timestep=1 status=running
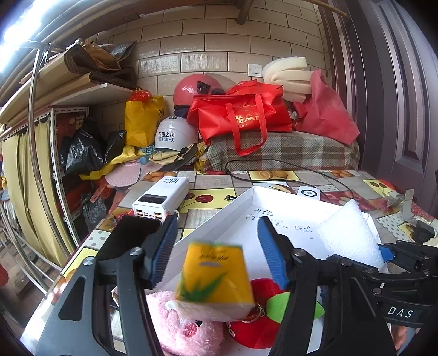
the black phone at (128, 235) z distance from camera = 21.0cm.
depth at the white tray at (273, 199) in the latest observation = 30.9cm.
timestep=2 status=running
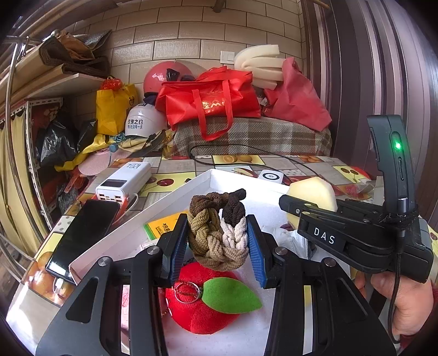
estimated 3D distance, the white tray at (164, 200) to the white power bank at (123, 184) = 10.6cm.
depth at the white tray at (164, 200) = 23.3cm.
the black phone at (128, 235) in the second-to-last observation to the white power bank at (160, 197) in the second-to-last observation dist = 10.3cm.
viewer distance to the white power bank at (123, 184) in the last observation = 27.4cm.
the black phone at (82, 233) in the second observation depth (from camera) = 17.1cm.
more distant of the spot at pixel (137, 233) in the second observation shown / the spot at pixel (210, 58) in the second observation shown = The spot at pixel (210, 58) in the second observation shown.
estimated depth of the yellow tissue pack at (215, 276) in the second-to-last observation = 10.1cm.
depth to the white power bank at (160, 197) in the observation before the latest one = 29.7cm.
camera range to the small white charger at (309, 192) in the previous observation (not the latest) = 36.3cm.
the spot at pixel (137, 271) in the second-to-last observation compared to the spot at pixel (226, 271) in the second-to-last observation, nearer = The spot at pixel (137, 271) in the second-to-last observation.
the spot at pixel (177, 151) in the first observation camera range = 70.5cm.
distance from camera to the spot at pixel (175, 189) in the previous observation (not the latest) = 33.4cm.
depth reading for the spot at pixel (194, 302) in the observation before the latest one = 8.2cm.
